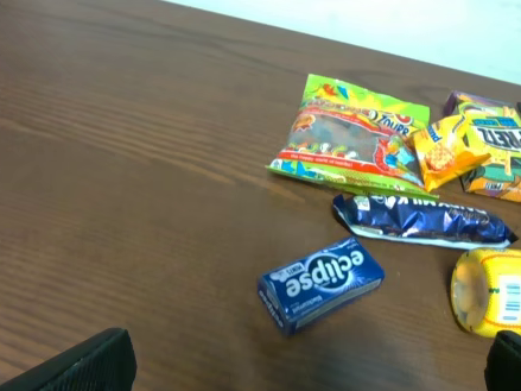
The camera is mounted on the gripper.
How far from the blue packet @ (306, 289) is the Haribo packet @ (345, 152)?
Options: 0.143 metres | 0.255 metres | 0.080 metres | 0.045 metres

0.143 metres

